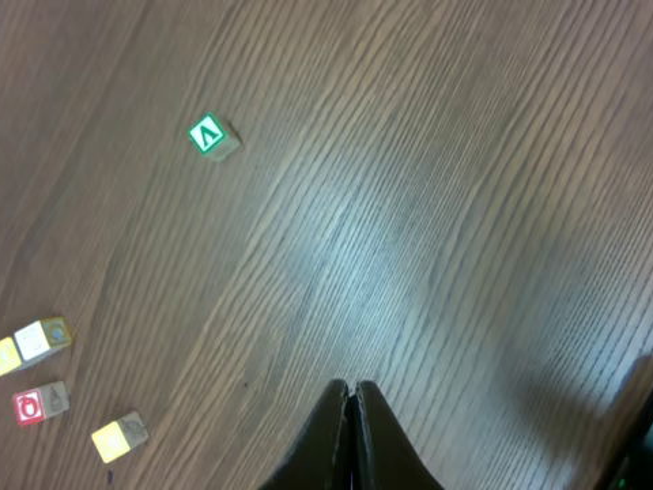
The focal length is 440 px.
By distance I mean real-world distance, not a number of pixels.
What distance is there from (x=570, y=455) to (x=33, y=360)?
499 mm

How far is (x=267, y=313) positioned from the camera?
41.4 centimetres

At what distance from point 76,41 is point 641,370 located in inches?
24.13

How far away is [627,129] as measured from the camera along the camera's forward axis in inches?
13.69

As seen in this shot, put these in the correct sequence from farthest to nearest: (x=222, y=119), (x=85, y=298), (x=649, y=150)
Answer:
(x=85, y=298)
(x=222, y=119)
(x=649, y=150)

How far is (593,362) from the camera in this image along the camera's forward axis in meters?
0.352

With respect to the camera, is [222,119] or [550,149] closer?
[550,149]

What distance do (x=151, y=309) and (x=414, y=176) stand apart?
28.3 centimetres

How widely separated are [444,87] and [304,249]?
190 mm

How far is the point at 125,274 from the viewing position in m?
0.448

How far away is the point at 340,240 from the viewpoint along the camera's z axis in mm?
400

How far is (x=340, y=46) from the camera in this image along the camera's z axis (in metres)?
0.402

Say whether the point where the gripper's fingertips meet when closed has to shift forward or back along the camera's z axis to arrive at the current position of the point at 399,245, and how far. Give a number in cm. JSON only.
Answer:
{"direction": "forward", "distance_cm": 29.3}

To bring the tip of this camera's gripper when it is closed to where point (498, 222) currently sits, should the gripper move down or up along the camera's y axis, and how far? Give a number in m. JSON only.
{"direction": "up", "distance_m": 0.054}

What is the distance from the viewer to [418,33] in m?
0.387

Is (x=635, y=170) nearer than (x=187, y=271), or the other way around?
(x=635, y=170)

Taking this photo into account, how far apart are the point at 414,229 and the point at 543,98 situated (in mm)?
155

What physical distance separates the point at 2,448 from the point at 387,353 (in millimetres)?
417

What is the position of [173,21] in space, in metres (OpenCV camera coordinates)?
(-0.150, -0.221, 0.440)

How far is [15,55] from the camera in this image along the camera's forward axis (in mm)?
480

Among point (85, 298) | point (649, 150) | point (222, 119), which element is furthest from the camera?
point (85, 298)

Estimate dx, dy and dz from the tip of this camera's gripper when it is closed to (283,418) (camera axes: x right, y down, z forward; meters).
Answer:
(-0.044, 0.126, 0.315)

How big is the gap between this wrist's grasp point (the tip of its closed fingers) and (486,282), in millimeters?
307

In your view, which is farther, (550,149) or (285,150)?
(285,150)

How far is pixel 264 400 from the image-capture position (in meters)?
0.414

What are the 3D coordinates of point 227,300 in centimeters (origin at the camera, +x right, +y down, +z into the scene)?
(-9.2, 5.2, 42.3)

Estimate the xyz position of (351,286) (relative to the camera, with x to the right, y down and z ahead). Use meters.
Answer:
(0.023, 0.037, 0.397)
